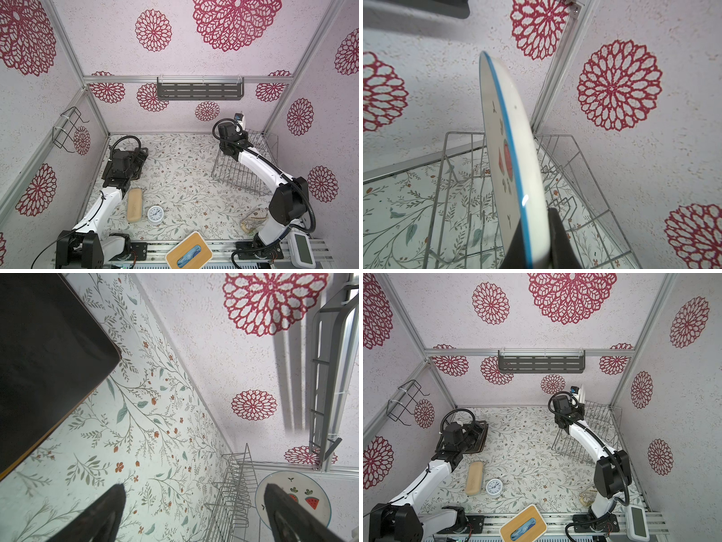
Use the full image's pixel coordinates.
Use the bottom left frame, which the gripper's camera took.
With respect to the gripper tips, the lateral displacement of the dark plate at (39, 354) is 0.166 metres to the left.
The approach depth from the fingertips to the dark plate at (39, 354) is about 0.109 metres.
